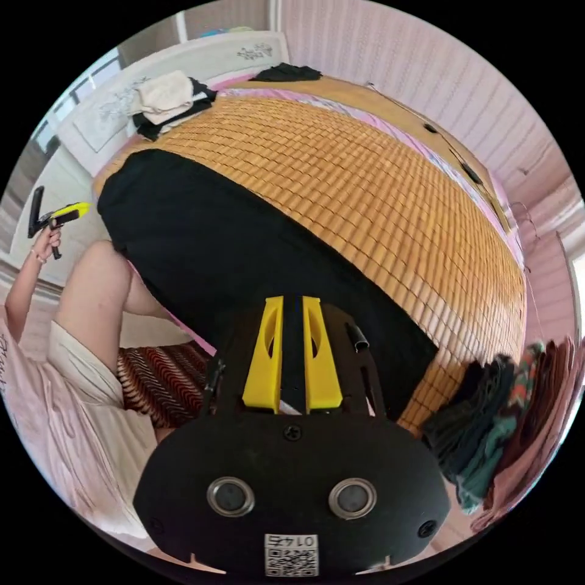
Q1. Range to pixel (258, 191)? Tell me briefly.
A1. Pixel (258, 191) appears at a camera distance of 0.280 meters.

Q2. Distance of pixel (211, 202) from the lens? Tell me briefly.
A2. The depth of pixel (211, 202) is 0.266 meters.

Q3. Which is the closer of the two, pixel (440, 320) or pixel (256, 159)? Tell me briefly.
A3. Measured from the camera, the closer of pixel (440, 320) and pixel (256, 159) is pixel (440, 320).

Q4. Farther one, pixel (434, 238) or pixel (423, 329)? Tell me briefly.
A4. Checking pixel (434, 238) against pixel (423, 329), the farther from the camera turns out to be pixel (434, 238).

